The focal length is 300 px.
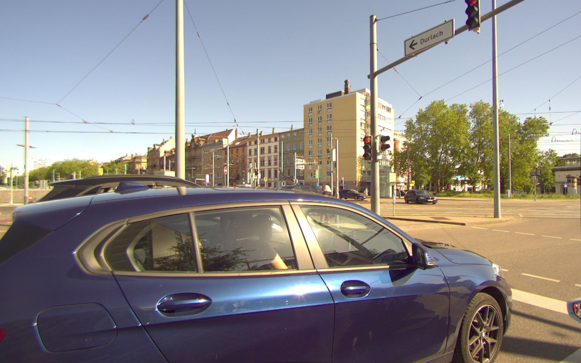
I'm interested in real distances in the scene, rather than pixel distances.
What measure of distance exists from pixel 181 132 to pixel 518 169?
73720 millimetres

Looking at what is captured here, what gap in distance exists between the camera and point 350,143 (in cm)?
6854

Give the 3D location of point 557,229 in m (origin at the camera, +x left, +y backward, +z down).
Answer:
(-9.37, -10.54, 1.55)

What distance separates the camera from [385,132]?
7708cm

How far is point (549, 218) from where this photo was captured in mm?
13738

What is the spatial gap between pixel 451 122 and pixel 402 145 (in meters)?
13.6

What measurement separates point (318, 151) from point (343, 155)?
738cm

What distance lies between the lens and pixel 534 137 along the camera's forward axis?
220ft

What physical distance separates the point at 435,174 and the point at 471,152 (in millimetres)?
13588

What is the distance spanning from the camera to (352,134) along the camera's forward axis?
68156mm

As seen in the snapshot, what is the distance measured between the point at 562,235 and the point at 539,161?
231 feet

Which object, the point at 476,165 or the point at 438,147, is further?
the point at 438,147

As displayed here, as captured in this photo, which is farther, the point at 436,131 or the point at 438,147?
the point at 438,147

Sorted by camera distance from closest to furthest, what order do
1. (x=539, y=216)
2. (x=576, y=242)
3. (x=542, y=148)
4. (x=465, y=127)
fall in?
(x=576, y=242) → (x=539, y=216) → (x=465, y=127) → (x=542, y=148)

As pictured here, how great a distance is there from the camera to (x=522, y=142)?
62.7 meters

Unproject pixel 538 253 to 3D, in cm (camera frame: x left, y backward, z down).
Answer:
(-552, -669, 151)

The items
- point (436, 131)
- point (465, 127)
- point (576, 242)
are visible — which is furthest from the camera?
point (436, 131)

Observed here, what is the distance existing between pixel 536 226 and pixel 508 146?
60141 millimetres

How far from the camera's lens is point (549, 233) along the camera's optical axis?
9502mm

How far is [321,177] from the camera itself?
7394 cm

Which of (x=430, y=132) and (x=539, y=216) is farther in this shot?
(x=430, y=132)

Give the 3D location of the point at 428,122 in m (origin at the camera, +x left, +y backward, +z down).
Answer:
(-31.18, -68.70, -13.52)

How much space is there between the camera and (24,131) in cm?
2509
